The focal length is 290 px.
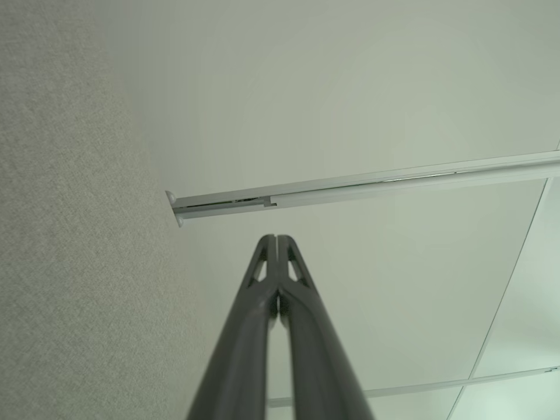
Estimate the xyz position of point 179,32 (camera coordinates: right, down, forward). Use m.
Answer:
(-0.202, -0.357, 0.585)

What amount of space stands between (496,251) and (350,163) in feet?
1.921

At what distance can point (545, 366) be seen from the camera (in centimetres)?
112.8

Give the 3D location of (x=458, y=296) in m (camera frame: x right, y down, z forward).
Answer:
(0.620, 0.302, 0.970)

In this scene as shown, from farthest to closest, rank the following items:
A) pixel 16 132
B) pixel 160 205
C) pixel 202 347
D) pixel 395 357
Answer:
pixel 395 357 → pixel 202 347 → pixel 160 205 → pixel 16 132

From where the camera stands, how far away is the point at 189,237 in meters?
0.815

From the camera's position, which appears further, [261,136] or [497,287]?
[497,287]

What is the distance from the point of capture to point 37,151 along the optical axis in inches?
7.33

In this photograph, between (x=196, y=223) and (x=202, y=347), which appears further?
(x=196, y=223)

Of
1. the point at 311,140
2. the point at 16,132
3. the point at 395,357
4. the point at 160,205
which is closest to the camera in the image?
the point at 16,132

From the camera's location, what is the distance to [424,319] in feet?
3.341

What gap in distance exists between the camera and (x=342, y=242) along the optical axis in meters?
0.844

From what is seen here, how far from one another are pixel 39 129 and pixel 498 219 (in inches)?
40.58

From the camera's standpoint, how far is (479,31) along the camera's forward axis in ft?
1.992

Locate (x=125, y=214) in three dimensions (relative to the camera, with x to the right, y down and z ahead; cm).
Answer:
(-15.0, 0.4, 27.9)

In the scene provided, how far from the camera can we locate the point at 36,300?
0.164 metres

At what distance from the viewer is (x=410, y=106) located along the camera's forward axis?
675 millimetres

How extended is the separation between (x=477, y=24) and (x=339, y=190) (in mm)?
461

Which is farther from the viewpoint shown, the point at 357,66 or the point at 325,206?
the point at 325,206

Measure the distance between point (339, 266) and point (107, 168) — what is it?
0.744 m

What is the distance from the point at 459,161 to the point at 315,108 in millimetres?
405

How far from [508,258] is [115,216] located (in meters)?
1.105

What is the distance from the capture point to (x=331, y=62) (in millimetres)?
623
